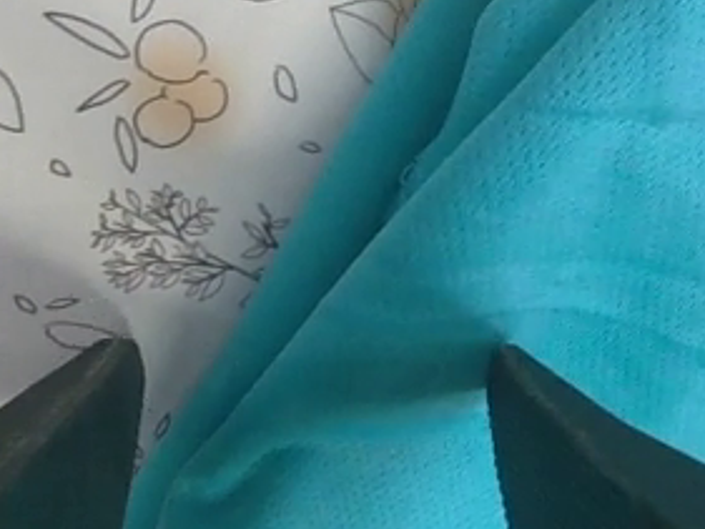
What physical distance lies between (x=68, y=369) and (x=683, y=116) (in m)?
0.09

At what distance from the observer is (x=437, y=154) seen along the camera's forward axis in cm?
13.3

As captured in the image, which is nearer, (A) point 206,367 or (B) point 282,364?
(B) point 282,364

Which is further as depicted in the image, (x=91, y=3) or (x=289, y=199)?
(x=289, y=199)

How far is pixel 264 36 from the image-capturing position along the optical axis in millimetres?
133

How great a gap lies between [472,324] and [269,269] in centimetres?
3.0

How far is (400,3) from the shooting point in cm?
13.9

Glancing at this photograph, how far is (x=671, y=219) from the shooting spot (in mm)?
145

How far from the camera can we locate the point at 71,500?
11.5 centimetres

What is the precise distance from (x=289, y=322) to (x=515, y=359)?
0.106ft

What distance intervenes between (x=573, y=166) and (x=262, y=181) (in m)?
0.04

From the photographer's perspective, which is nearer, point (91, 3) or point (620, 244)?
point (91, 3)

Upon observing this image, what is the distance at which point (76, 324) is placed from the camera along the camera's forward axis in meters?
0.14

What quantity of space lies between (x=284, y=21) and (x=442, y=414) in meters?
0.06

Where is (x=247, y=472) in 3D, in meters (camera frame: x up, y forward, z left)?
(-0.030, 0.142, 0.015)

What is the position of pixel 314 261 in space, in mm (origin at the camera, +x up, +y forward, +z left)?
(0, 140, 5)

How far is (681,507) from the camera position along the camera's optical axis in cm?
8.6

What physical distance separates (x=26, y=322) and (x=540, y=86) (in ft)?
0.26

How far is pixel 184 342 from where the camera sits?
153mm

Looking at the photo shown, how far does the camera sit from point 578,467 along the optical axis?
10.1 centimetres

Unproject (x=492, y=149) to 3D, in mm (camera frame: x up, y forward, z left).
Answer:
(15, 125, -18)
